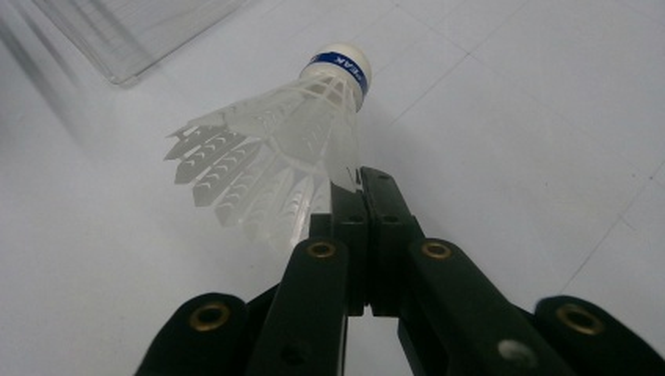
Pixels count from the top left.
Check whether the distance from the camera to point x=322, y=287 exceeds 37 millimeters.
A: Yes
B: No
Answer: A
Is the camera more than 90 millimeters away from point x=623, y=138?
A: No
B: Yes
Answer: B
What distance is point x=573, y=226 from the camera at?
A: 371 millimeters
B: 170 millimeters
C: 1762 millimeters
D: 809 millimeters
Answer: B
